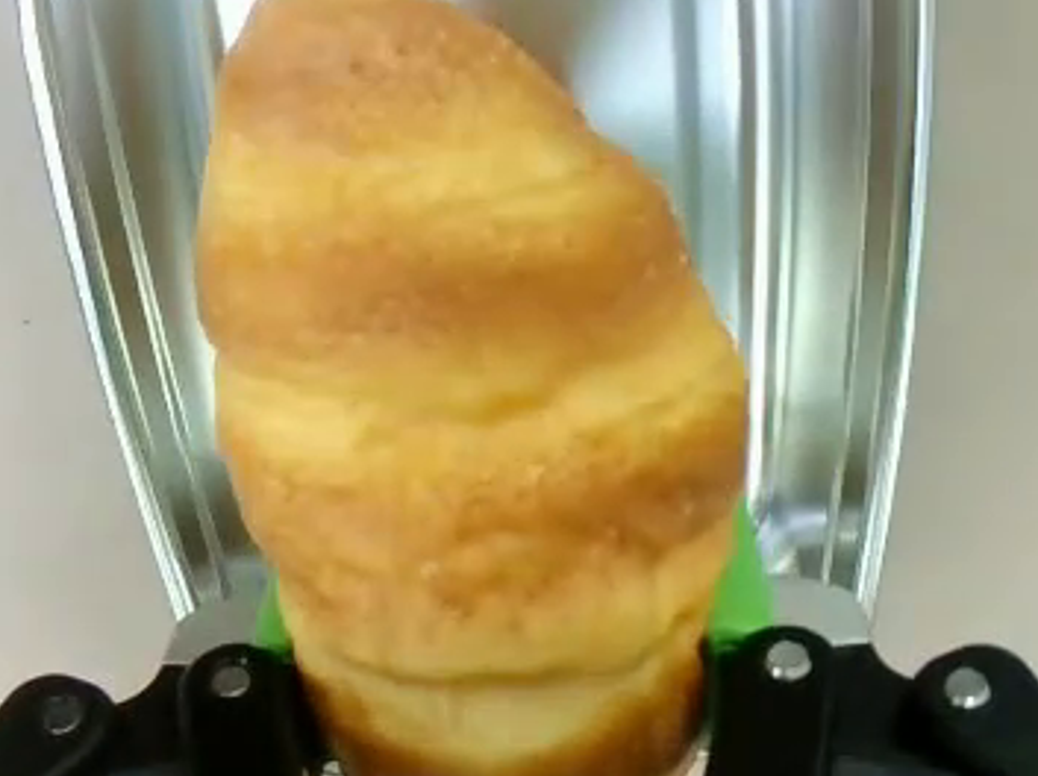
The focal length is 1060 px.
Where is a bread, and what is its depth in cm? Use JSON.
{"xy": [480, 377], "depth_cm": 9.5}
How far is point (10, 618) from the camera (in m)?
0.251
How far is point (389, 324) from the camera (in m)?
0.095
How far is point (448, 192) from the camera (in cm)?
9.5
